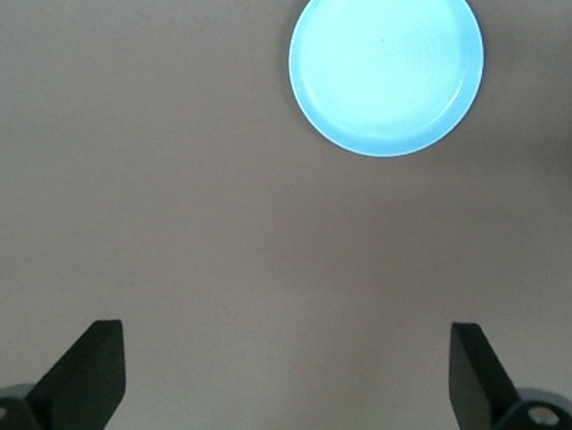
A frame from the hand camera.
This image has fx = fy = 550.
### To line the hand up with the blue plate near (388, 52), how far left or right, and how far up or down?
right: 7.5 cm / up: 11.9 cm

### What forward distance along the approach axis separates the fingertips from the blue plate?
about 38.6 cm

